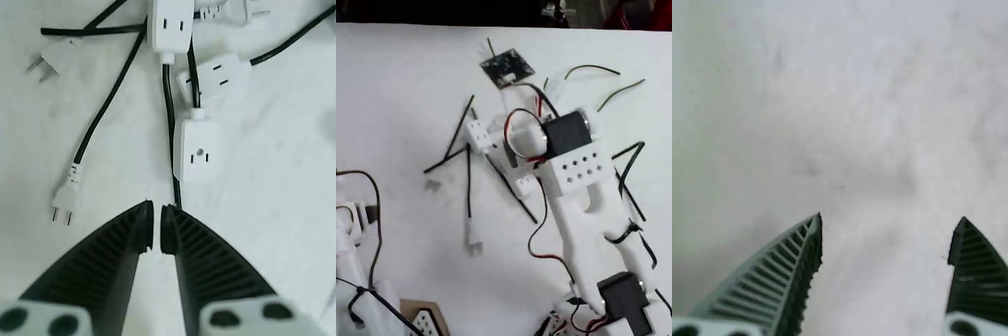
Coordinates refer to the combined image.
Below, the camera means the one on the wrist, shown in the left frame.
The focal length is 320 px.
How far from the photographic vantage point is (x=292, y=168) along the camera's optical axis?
269mm

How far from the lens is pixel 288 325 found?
0.071 metres

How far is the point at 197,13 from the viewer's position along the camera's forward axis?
244 millimetres

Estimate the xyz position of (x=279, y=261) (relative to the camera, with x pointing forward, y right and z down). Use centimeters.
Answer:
(28.1, 9.6, 8.0)

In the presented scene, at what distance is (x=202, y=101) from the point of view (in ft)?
0.788

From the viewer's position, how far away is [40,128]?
0.255m

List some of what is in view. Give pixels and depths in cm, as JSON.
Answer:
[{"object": "corded plug", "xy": [66, 203], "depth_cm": 26.5}, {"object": "two-slot socket", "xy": [172, 23], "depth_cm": 21.8}, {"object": "short loose plug", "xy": [52, 62], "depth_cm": 24.5}]

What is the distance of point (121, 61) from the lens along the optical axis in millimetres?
249

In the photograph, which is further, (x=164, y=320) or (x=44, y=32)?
(x=164, y=320)

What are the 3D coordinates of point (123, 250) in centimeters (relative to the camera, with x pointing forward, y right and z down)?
(10.3, -1.4, 2.6)

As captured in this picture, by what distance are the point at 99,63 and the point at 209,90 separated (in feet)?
0.288

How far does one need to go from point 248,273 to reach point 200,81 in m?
0.171

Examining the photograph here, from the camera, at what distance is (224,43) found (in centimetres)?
24.9

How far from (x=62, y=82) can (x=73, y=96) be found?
1.3 centimetres

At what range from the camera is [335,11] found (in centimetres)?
24.4

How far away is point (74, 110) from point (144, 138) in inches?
2.33

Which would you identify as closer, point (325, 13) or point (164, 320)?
point (325, 13)
